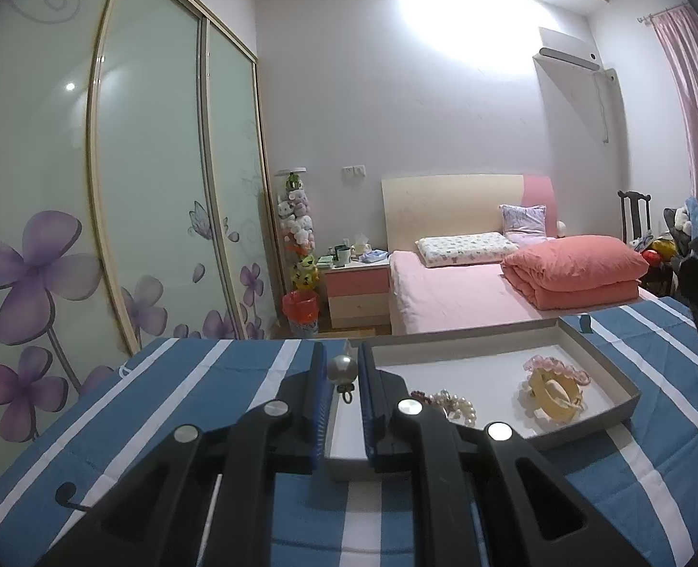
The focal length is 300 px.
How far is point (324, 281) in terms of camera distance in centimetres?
217.6

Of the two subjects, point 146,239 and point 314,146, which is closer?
point 146,239

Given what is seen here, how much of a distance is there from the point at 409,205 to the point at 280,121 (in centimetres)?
121.9

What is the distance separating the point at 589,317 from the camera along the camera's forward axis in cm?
39.9

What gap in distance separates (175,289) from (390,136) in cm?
181.6

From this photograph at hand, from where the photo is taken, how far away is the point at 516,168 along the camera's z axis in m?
2.00

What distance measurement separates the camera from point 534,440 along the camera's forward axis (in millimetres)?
184

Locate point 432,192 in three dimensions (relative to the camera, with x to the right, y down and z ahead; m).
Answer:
(0.625, -0.675, 2.076)

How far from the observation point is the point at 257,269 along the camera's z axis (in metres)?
1.94

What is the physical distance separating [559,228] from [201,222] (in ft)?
8.50

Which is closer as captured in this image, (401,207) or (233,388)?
(233,388)

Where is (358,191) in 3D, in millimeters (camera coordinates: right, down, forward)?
(73, -698, 2177)

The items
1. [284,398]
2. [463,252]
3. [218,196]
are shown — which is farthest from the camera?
[463,252]

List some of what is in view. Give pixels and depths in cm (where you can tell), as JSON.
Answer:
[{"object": "grey pearl earring", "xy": [342, 370], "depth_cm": 11.3}, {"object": "pink bed", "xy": [463, 293], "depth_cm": 137.6}, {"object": "white pearl bracelet", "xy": [461, 405]}, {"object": "shallow grey tray", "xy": [626, 389]}]

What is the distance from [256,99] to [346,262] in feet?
4.95

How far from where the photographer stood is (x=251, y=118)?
1891 millimetres

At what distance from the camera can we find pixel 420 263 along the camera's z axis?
188.1 cm

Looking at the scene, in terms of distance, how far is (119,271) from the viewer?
0.77m
